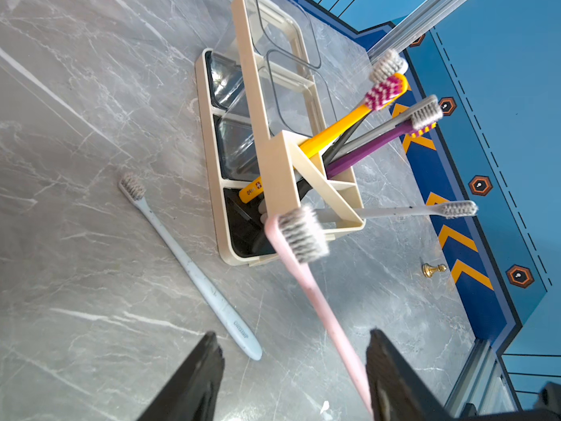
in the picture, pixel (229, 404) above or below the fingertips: below
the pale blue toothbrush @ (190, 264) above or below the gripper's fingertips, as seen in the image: above
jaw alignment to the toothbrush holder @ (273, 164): left: 1.7 centimeters, up: 1.4 centimeters
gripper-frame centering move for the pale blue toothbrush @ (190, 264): left: 8.8 centimeters, down: 6.4 centimeters
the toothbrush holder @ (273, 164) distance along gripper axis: 12.6 centimeters
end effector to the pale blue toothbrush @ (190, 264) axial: 11.3 centimeters
